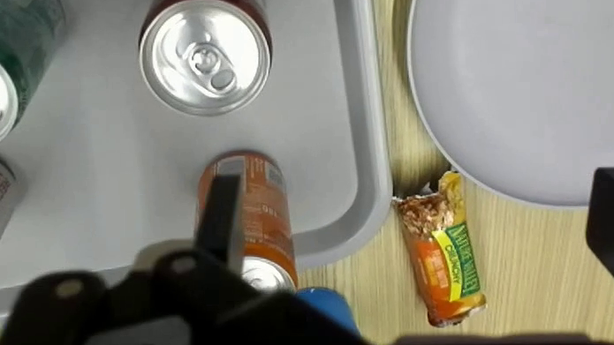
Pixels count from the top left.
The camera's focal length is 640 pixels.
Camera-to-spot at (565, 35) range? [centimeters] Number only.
39.3
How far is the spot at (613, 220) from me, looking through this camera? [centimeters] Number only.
15.0
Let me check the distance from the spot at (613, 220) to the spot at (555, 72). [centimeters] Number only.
28.0
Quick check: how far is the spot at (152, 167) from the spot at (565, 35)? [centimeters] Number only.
27.0
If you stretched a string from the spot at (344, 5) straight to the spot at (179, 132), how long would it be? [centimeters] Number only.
12.9
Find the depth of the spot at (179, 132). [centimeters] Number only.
40.0
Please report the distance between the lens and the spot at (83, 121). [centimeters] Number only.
38.9
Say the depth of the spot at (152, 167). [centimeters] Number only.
41.1
